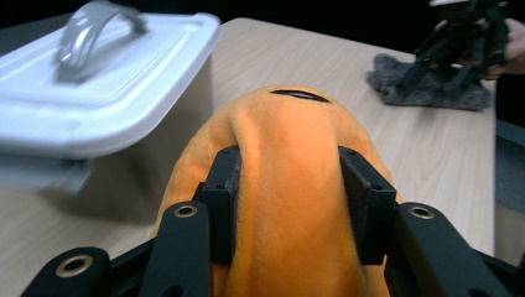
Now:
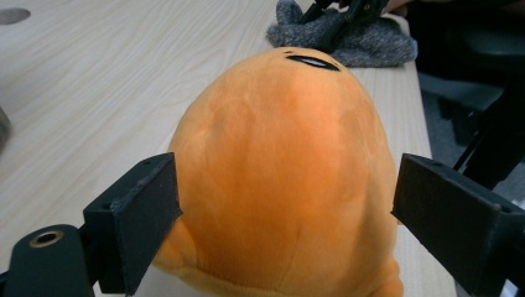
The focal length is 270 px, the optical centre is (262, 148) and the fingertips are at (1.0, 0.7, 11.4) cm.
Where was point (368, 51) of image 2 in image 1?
[446, 95]
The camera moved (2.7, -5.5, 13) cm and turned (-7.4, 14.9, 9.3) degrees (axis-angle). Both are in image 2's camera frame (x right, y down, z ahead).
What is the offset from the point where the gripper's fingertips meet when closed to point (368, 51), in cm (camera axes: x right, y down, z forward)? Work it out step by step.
In image 1: (446, 95)
Lens distortion: small, but the shift is too small to rely on once the turn is undone
Depth by eye ~ 32.2 cm
Right of the camera = (x - centre x) * depth / focal length = (368 - 262) * 32.2 / 270 = 12.6 cm
Down from the camera = (y - centre y) * depth / focal length = (51 - 148) * 32.2 / 270 = -11.6 cm
Offset = (right, down, depth) - fingertips = (12.6, -11.6, 32.2) - (1.0, 0.7, 11.4) = (11.6, -12.3, 20.8) cm
Between the fingers? no
